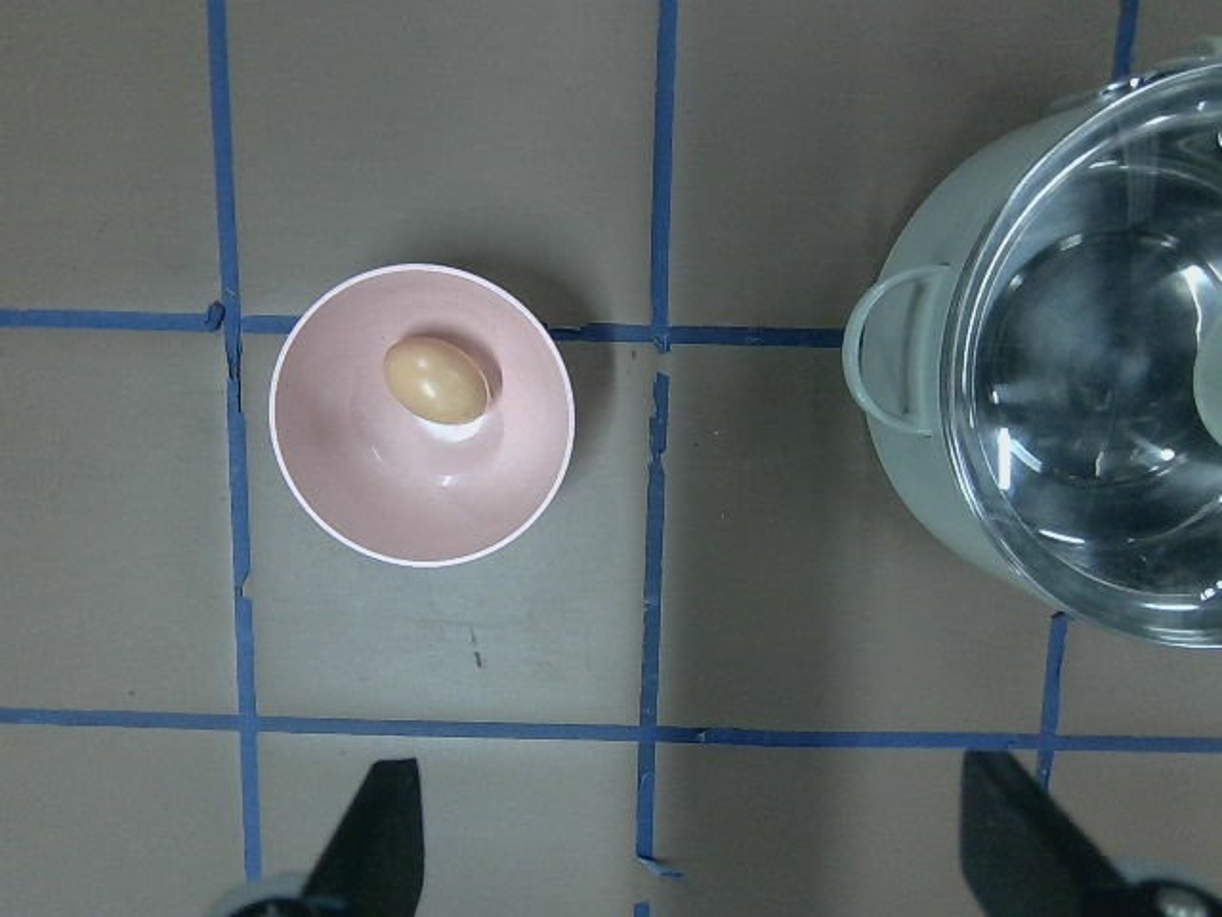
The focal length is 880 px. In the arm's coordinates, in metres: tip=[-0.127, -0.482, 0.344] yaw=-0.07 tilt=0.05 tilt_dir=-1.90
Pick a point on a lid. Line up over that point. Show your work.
Lid: pixel (1083, 354)
Going straight down, the gripper lands at: (645, 470)
Gap right in the image ≈ 0.220 m
Gap up in the image ≈ 0.066 m
Image right, in the arm's axes = (cos(yaw), sin(yaw)) = (cos(-0.07), sin(-0.07)) = (0.998, -0.070)
Image up, in the arm's axes = (-sin(yaw), cos(yaw)) = (0.070, 0.998)
Move = gap right × image right + gap up × image up = 0.220 × (0.998, -0.070) + 0.066 × (0.070, 0.998) = (0.224, 0.050) m
Goal = tip + move = (-0.127, -0.482) + (0.224, 0.050) = (0.097, -0.432) m
Distance to move = √(0.224² + 0.050²) = 0.230 m
Lined up already (within 0.02 m)? 0.230 ≥ 0.02, so no
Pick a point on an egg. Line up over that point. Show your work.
Egg: pixel (434, 381)
Going straight down, the gripper lands at: (645, 470)
Gap right in the image ≈ -0.111 m
Gap up in the image ≈ 0.053 m
Image right, in the arm's axes = (cos(yaw), sin(yaw)) = (cos(-0.07), sin(-0.07)) = (0.998, -0.070)
Image up, in the arm's axes = (-sin(yaw), cos(yaw)) = (0.070, 0.998)
Move = gap right × image right + gap up × image up = -0.111 × (0.998, -0.070) + 0.053 × (0.070, 0.998) = (-0.107, 0.061) m
Goal = tip + move = (-0.127, -0.482) + (-0.107, 0.061) = (-0.234, -0.421) m
Distance to move = √((-0.107)² + 0.061²) = 0.123 m
Lined up already (within 0.02 m)? 0.123 ≥ 0.02, so no
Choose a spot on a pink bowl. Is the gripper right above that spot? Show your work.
Pink bowl: pixel (413, 491)
Going straight down, the gripper lands at: (645, 470)
Gap right in the image ≈ -0.131 m
Gap up in the image ≈ -0.010 m
Image right, in the arm's axes = (cos(yaw), sin(yaw)) = (cos(-0.07), sin(-0.07)) = (0.998, -0.070)
Image up, in the arm's axes = (-sin(yaw), cos(yaw)) = (0.070, 0.998)
Move = gap right × image right + gap up × image up = -0.131 × (0.998, -0.070) + (-0.010) × (0.070, 0.998) = (-0.131, -0.001) m
Goal = tip + move = (-0.127, -0.482) + (-0.131, -0.001) = (-0.258, -0.483) m
Distance to move = √((-0.131)² + (-0.001)²) = 0.131 m
Lined up (within 0.02 m)? 0.131 ≥ 0.02, so no
